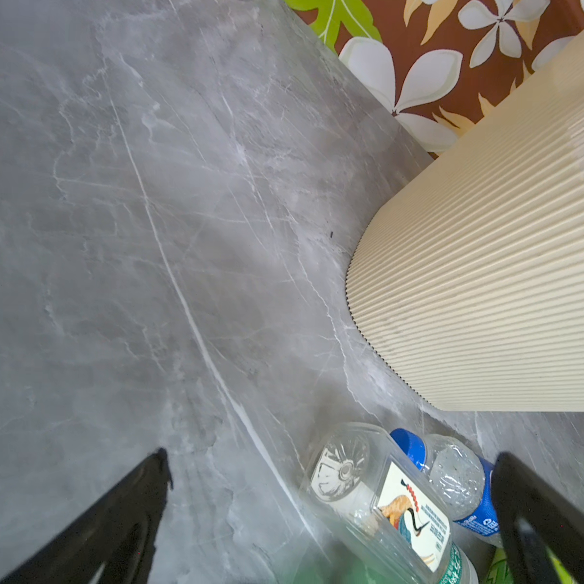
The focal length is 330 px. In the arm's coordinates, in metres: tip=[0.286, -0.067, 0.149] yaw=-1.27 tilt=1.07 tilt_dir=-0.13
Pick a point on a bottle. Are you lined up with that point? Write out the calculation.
Bottle: pixel (367, 491)
Where the gripper would land if lowered vertically: (182, 471)
Offset right in the picture ≈ 0.086 m
Offset up in the picture ≈ -0.010 m
Picture right, in the arm's axes = (cos(yaw), sin(yaw)) = (cos(-1.27), sin(-1.27)) = (0.296, -0.955)
Picture up, in the arm's axes = (-sin(yaw), cos(yaw)) = (0.955, 0.296)
Move = offset right × picture right + offset up × picture up = 0.086 × (0.296, -0.955) + (-0.010) × (0.955, 0.296) = (0.016, -0.085) m
Target = tip + move = (0.286, -0.067) + (0.016, -0.085) = (0.302, -0.152) m
Length of the move = √(0.016² + (-0.085)²) = 0.086 m
Lined up (within 0.02 m)? 0.086 ≥ 0.02, so no
